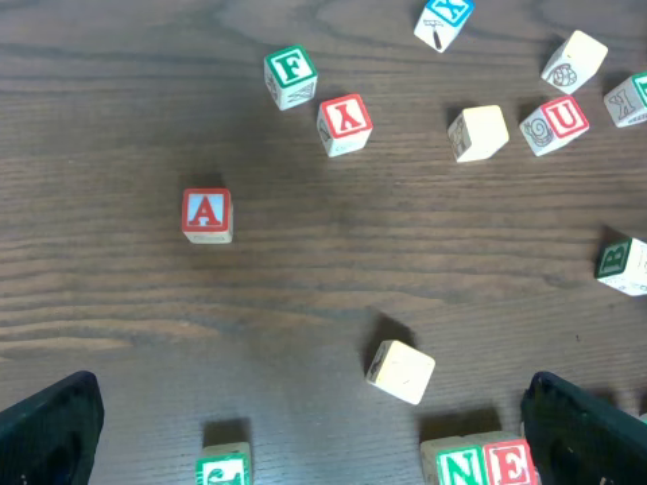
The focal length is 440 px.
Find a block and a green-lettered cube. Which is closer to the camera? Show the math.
Block: at (577, 59), depth ≈ 34.2 cm
Green-lettered cube: at (634, 263), depth ≈ 30.3 cm
Depths: 30.3 < 34.2
Answer: green-lettered cube
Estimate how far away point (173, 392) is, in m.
0.286
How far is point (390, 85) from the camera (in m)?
0.356
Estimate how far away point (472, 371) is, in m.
0.306
